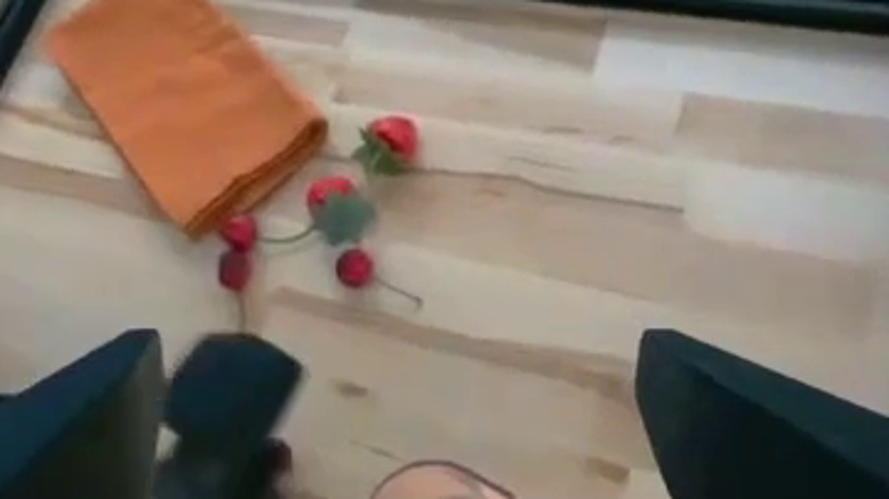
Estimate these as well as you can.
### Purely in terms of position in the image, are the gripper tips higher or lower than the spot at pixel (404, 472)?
Higher.

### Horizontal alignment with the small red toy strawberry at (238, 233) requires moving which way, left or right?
Left.

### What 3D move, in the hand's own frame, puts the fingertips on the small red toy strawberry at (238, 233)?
80 mm left; 127 mm down; 379 mm forward.

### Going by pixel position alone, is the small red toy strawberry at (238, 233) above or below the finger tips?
Above.

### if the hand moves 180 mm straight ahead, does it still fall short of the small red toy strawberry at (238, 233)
Yes.

